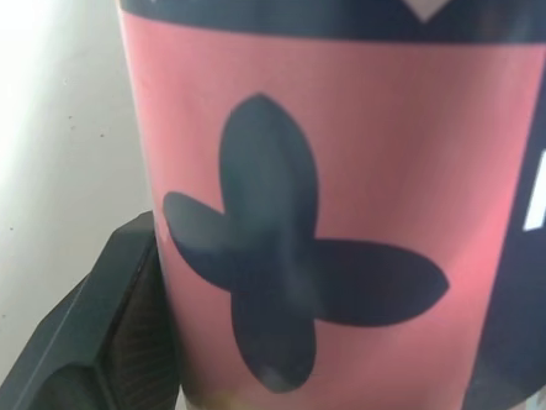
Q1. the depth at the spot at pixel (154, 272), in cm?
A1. 7.0 cm

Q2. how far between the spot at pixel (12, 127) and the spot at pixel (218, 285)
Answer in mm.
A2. 156 mm

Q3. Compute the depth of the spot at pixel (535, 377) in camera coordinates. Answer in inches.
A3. 2.4 in

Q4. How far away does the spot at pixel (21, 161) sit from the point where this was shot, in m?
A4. 0.174 m

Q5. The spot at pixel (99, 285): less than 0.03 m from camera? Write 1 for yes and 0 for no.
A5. 0

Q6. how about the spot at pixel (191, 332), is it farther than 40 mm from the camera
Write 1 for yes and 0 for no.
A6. 1

